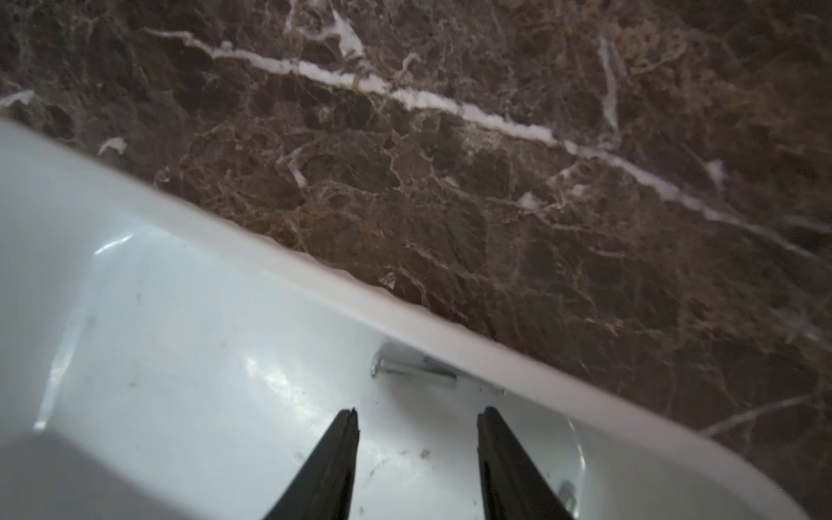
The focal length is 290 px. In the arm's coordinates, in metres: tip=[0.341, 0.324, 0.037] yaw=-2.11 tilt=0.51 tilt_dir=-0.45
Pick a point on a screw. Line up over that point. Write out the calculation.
Screw: pixel (411, 372)
Spot straight below the gripper: (417, 399)
Offset right in the picture ≈ -0.003 m
Offset up in the picture ≈ 0.011 m
Picture right, in the arm's axes = (cos(yaw), sin(yaw)) = (cos(-2.11), sin(-2.11)) = (-0.513, -0.858)
Picture up, in the arm's axes = (-sin(yaw), cos(yaw)) = (0.858, -0.513)
Move = offset right × picture right + offset up × picture up = -0.003 × (-0.513, -0.858) + 0.011 × (0.858, -0.513) = (0.011, -0.003) m
Goal = tip + move = (0.341, 0.324) + (0.011, -0.003) = (0.352, 0.321) m
Distance to move = √(0.011² + (-0.003)²) = 0.011 m
Lined up to begin with (within 0.02 m)? 0.011 < 0.02, so yes
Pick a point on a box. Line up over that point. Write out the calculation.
Box: pixel (157, 338)
Spot straight below the gripper: (417, 399)
Offset right in the picture ≈ -0.108 m
Offset up in the picture ≈ 0.021 m
Picture right, in the arm's axes = (cos(yaw), sin(yaw)) = (cos(-2.11), sin(-2.11)) = (-0.513, -0.858)
Picture up, in the arm's axes = (-sin(yaw), cos(yaw)) = (0.858, -0.513)
Move = offset right × picture right + offset up × picture up = -0.108 × (-0.513, -0.858) + 0.021 × (0.858, -0.513) = (0.073, 0.082) m
Goal = tip + move = (0.341, 0.324) + (0.073, 0.082) = (0.414, 0.406) m
Distance to move = √(0.073² + 0.082²) = 0.110 m
Lined up to begin with (within 0.02 m)? 0.110 ≥ 0.02, so no
